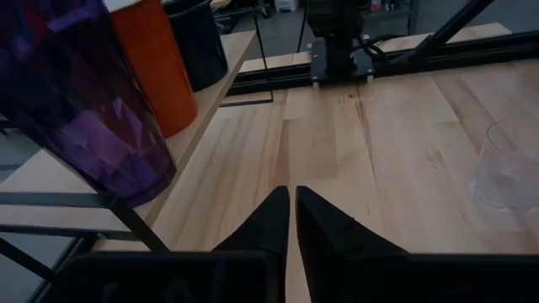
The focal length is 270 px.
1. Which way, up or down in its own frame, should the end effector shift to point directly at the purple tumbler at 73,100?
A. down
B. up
B
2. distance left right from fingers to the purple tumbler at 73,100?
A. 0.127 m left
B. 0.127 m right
A
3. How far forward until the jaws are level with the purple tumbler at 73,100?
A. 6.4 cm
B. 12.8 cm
A
